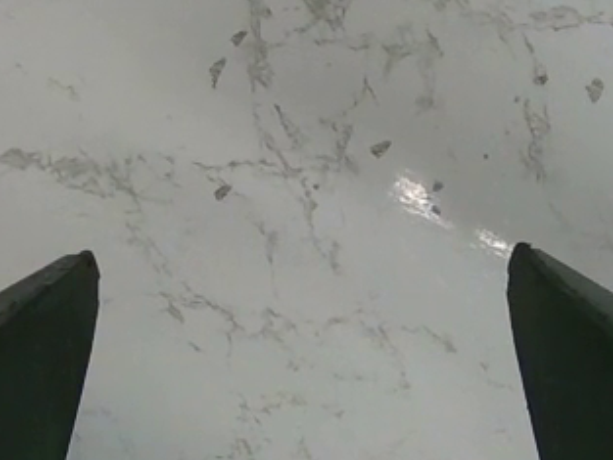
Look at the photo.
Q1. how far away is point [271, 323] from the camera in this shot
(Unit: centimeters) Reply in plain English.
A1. The range from the camera to point [271, 323] is 41.1 cm.

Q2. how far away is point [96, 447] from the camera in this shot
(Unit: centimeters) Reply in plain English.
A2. The range from the camera to point [96, 447] is 44.8 cm.

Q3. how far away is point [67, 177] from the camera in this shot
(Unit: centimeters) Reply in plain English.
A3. The range from the camera to point [67, 177] is 41.5 cm.

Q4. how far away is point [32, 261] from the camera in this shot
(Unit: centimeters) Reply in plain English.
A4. The range from the camera to point [32, 261] is 43.0 cm.

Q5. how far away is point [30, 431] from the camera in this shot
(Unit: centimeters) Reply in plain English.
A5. The range from the camera to point [30, 431] is 11.7 cm.

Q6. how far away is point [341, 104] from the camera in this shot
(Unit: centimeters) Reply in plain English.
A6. The range from the camera to point [341, 104] is 37.8 cm.

